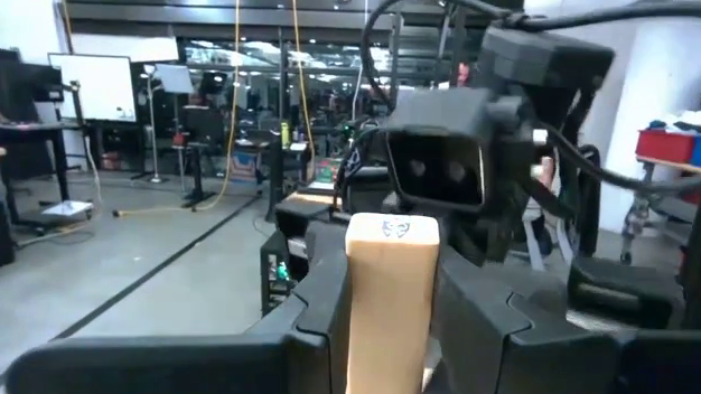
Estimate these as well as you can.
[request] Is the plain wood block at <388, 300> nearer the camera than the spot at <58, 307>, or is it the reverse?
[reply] Closer: the plain wood block at <388, 300>
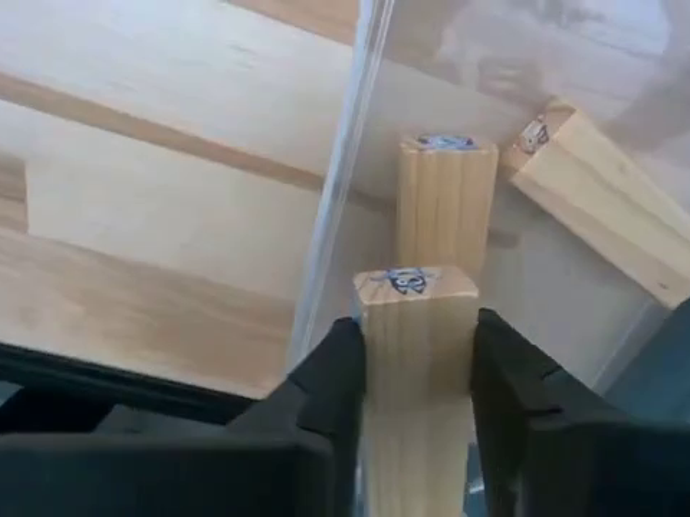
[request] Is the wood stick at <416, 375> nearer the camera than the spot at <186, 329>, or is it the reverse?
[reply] Closer: the wood stick at <416, 375>
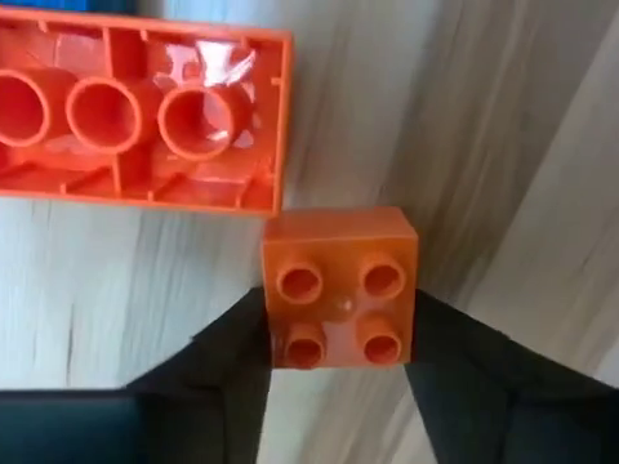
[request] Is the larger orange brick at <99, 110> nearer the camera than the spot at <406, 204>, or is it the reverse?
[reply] Closer: the larger orange brick at <99, 110>
